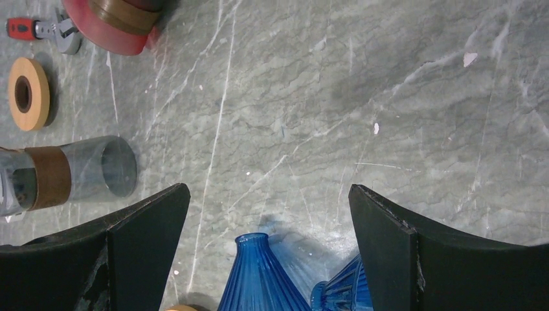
I need to move sideways to line up with the blue fluted filter at x=259, y=288, and the move is 10 millimetres to the left.
The distance from the camera to the blue fluted filter at x=259, y=288 is 224 millimetres.
